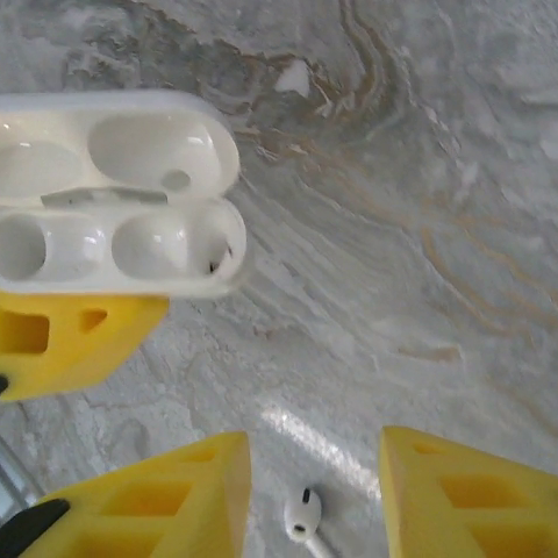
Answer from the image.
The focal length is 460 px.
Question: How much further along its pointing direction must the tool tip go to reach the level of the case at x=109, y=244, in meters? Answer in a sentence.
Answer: Counting only the direction the gripper points, the case at x=109, y=244 is ahead of the jaw tips by 0.015 meters.

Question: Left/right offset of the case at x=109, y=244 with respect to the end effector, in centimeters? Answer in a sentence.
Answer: Lining my fingers up with the case at x=109, y=244 takes a sideways move of 4.1 centimeters to the left.

